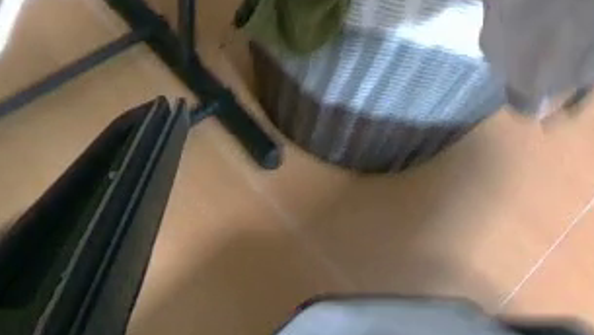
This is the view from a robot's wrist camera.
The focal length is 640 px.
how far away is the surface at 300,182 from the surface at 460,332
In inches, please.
It's about 15.8 inches.

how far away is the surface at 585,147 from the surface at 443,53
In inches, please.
It's about 20.9 inches.

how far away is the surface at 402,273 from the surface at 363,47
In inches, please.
It's about 14.4 inches.

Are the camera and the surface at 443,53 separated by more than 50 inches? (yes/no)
no

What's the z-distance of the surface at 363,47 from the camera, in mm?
Its depth is about 707 millimetres.

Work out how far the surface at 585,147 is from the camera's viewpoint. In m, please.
I'd estimate 1.068 metres.

